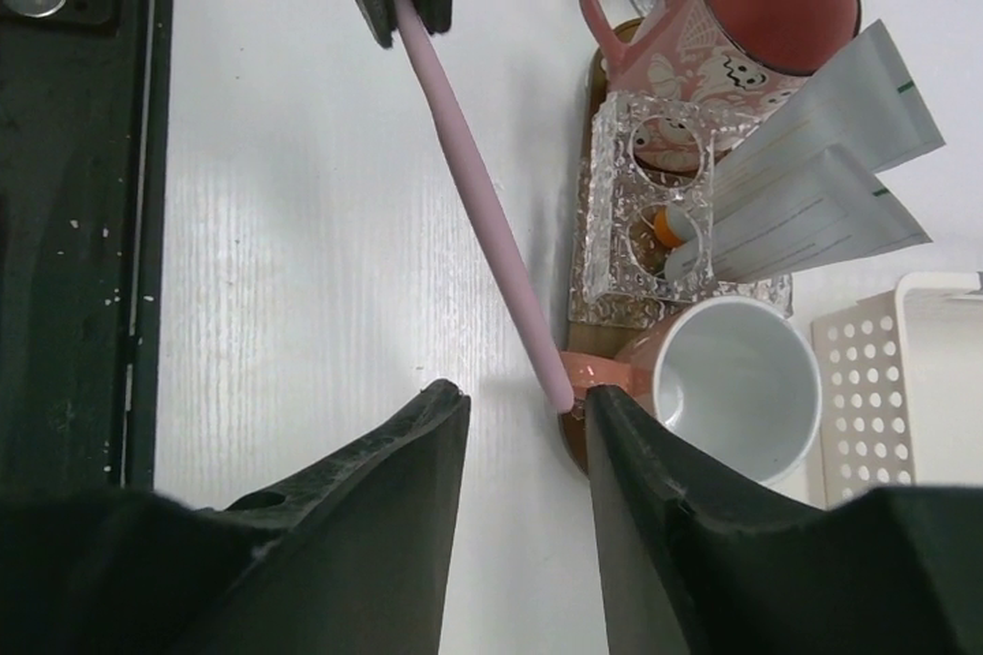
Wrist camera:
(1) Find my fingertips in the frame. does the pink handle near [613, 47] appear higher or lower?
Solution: higher
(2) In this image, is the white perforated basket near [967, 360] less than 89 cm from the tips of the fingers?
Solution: yep
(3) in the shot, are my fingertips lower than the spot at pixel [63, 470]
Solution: nope
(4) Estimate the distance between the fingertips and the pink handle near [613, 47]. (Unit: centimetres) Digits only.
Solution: 25
